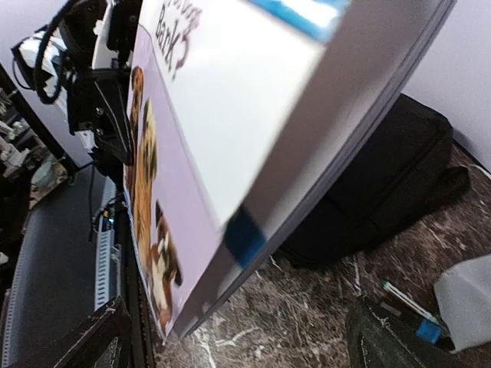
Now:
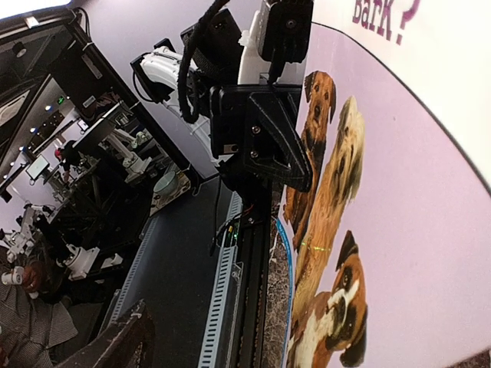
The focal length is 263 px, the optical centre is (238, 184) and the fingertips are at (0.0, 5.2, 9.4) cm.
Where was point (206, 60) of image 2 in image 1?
[73, 40]
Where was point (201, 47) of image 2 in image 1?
[70, 28]
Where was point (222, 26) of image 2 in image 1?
[95, 9]
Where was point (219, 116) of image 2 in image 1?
[71, 99]
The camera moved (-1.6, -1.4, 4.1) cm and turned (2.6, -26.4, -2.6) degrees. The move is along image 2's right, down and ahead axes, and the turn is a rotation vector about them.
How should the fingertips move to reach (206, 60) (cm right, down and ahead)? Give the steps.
Same point in image 1: (73, 40)
Lens distortion: too large to triangulate
Depth ≈ 23.8 cm
Right of the camera ≈ -3.1 cm
Down from the camera ≈ -12.2 cm
From the fingertips = (right, down, depth) - fingertips = (-3.1, -12.2, 23.8) - (0.0, 5.2, 9.4) = (-3.1, -17.4, 14.4) cm
Between the fingers? no
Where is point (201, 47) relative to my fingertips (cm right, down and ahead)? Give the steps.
Same point in image 1: (70, 28)
Lens distortion: too large to triangulate
Depth ≈ 22.7 cm
Right of the camera ≈ -3.5 cm
Down from the camera ≈ -13.0 cm
From the fingertips = (right, down, depth) - fingertips = (-3.5, -13.0, 22.7) - (0.0, 5.2, 9.4) = (-3.5, -18.2, 13.3) cm
Between the fingers? no
